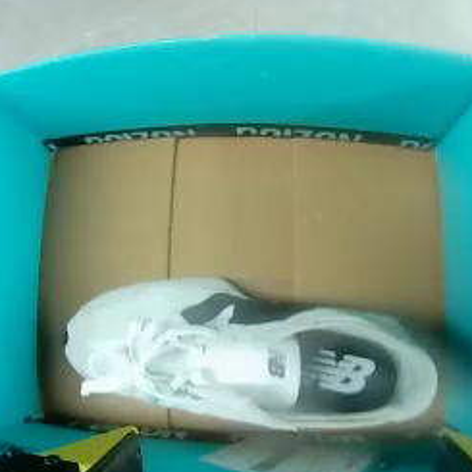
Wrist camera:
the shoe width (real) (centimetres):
8.6
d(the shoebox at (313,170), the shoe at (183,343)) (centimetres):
19.9
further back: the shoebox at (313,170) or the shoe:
shoebox
